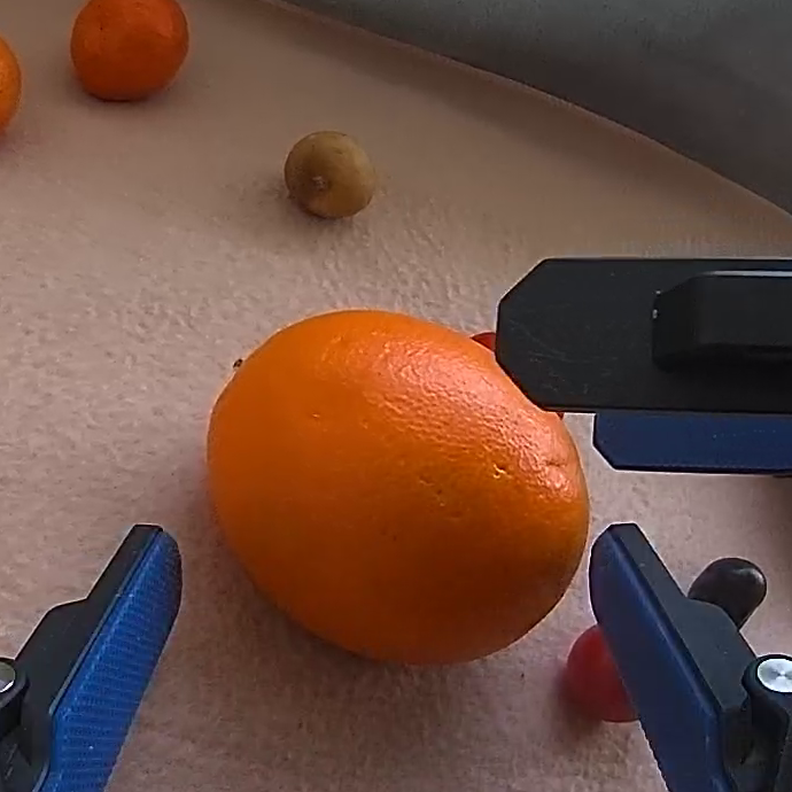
Query: Using column numbers that increase to the right, is the column of the dark fruit at (734, 581) the smaller number compared with the big orange at (389, 483)?
Result: No
Query: Is it false that the big orange at (389, 483) is closer to the camera than the dark fruit at (734, 581)?
Result: No
Query: Is it correct to say that the dark fruit at (734, 581) sits farther from the camera than the big orange at (389, 483)?
Result: Yes
Query: Viewing this photo the right way up, on which side of the big orange at (389, 483) does the dark fruit at (734, 581) appear: left or right?
Result: Right
